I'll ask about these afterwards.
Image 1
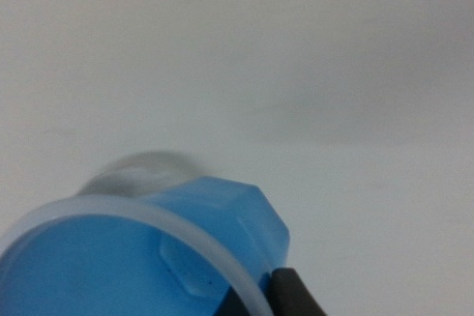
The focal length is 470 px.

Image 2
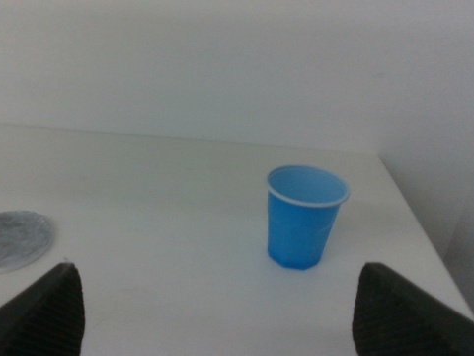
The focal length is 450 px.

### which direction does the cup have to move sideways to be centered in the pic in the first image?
right

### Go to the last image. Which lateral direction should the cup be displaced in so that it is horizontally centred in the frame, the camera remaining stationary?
left

